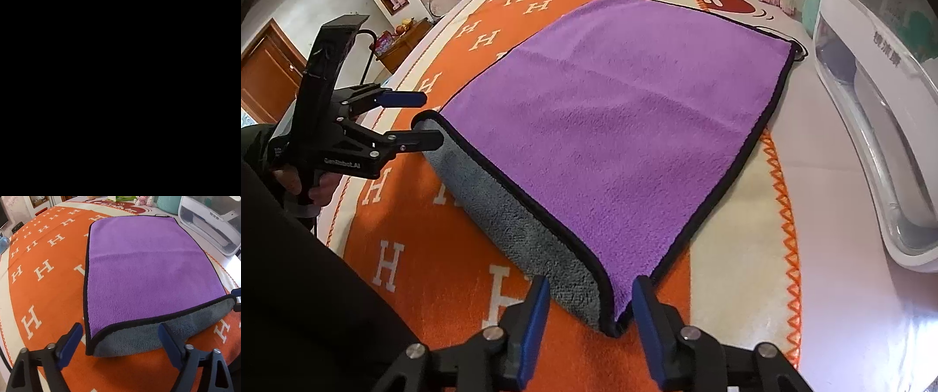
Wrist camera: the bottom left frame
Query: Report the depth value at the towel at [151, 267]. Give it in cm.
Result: 17.8
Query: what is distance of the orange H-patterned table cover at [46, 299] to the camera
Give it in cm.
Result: 15.8
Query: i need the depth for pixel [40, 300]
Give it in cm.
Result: 15.6
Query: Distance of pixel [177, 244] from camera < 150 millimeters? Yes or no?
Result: no
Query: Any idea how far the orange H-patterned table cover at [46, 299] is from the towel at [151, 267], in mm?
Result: 193
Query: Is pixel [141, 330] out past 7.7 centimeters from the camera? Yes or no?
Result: yes
